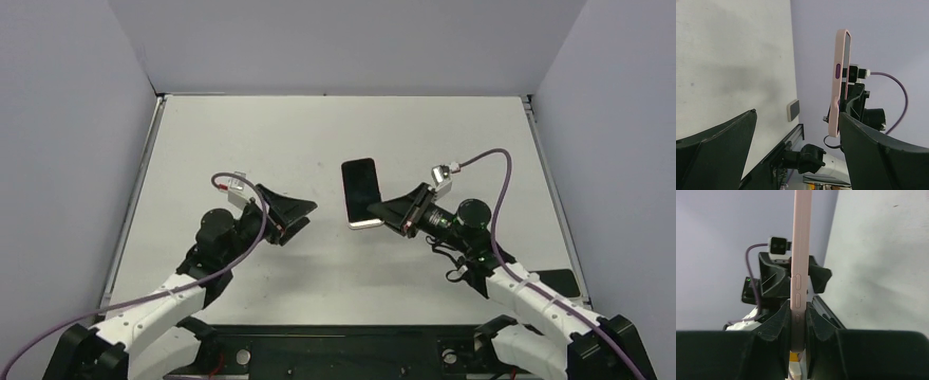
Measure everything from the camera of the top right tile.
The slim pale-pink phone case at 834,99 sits 7.7 cm from the gripper's fingertips.
